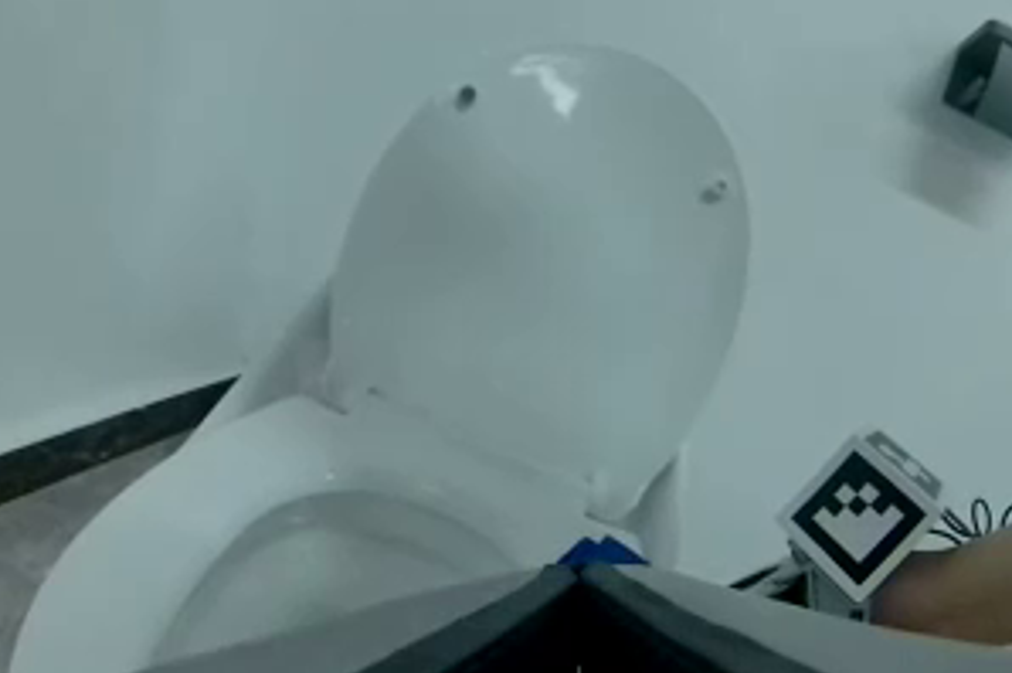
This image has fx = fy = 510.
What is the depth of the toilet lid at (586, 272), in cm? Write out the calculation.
Physical size ≈ 36.2 cm
Opposite edges: (372, 179), (730, 335)
Apparent size = √((730 − 372)² + (335 − 179)²) = 391 px
Distance = focal length × physical size / apparent size = 510 × 36.2 / 391 = 47.2 cm
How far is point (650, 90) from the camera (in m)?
0.453
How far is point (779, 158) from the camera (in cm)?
68.6
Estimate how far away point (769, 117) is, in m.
0.678
